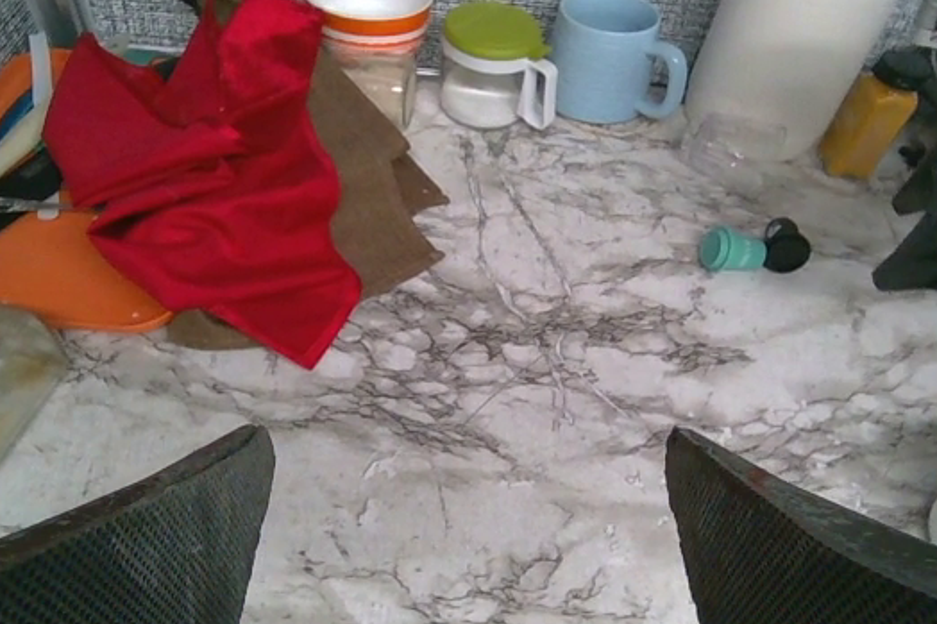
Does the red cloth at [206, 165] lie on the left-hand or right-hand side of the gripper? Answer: left
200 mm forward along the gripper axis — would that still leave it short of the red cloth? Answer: yes
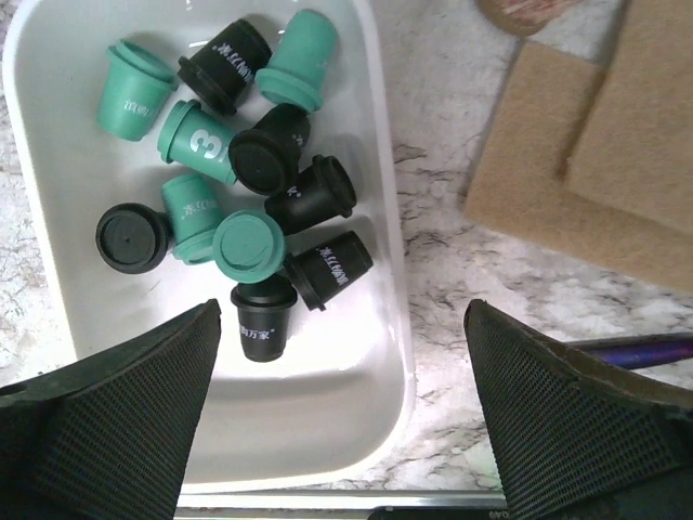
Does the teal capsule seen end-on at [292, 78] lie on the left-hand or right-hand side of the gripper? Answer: left
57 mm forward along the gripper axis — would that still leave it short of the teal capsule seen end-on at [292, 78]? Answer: yes
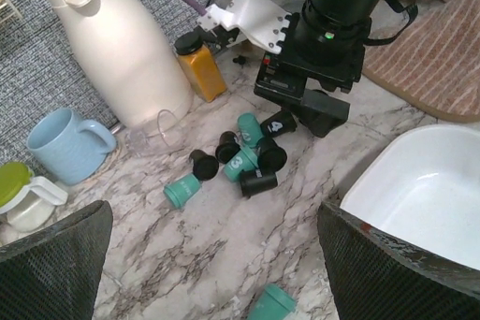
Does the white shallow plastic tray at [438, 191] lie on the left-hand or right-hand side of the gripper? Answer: right
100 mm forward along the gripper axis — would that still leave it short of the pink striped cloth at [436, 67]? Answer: yes
